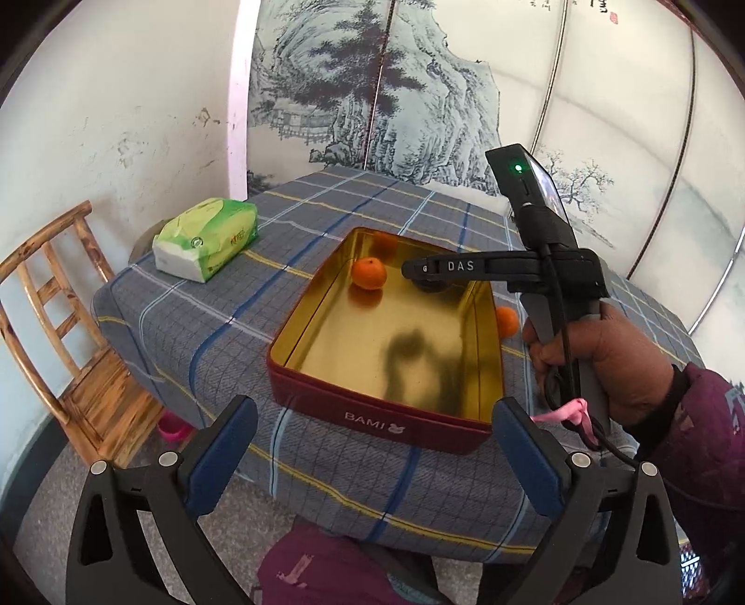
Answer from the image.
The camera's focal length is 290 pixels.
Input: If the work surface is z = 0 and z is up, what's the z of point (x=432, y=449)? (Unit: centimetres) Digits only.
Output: 0.0
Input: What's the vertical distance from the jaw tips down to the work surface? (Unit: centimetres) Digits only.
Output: 9.5
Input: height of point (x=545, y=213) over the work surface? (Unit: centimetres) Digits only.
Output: 17.4
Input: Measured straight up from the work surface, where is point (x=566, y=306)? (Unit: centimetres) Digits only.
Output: 13.1
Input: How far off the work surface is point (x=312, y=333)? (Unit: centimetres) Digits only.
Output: 0.0
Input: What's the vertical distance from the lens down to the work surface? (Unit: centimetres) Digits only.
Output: 20.7
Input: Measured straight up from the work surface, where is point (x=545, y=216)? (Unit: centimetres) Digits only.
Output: 17.2
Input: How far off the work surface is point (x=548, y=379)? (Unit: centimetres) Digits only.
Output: 7.8
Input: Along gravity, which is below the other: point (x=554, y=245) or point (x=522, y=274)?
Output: point (x=522, y=274)
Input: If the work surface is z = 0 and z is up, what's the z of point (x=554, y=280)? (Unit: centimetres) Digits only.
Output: 14.4
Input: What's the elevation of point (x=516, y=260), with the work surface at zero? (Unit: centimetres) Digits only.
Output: 14.2
